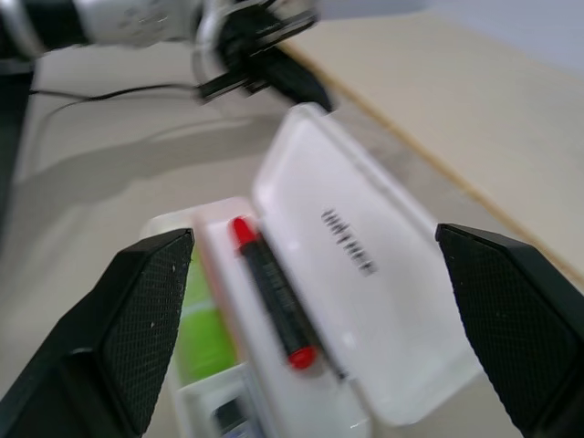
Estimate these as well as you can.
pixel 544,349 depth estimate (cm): 6.2
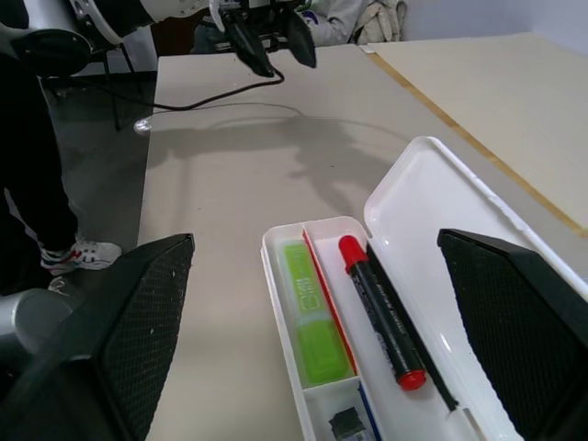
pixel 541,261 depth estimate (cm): 7.2
